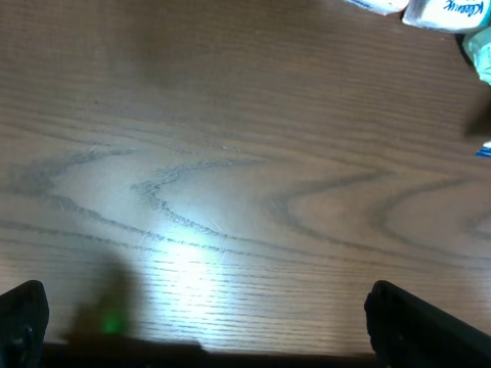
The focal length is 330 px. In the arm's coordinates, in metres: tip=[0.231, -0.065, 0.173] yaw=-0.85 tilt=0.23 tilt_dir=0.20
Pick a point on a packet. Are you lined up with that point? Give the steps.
Packet: pixel (448, 15)
Spot straight below the gripper: (176, 167)
Error right in the picture ≈ 0.188 m
Error up in the picture ≈ 0.114 m
Picture right, in the arm's axes = (cos(yaw), sin(yaw)) = (cos(-0.85), sin(-0.85)) = (0.660, -0.751)
Picture up, in the arm's axes = (-sin(yaw), cos(yaw)) = (0.751, 0.660)
Move = error right * picture right + error up * picture up = 0.188 * (0.660, -0.751) + 0.114 * (0.751, 0.660) = (0.210, -0.066) m
New position = tip + move = (0.231, -0.065) + (0.210, -0.066) = (0.441, -0.131) m
Length of the move = sqrt(0.210^2 + (-0.066)^2) = 0.220 m
Lined up (within 0.02 m)? 0.220 >= 0.02, so no
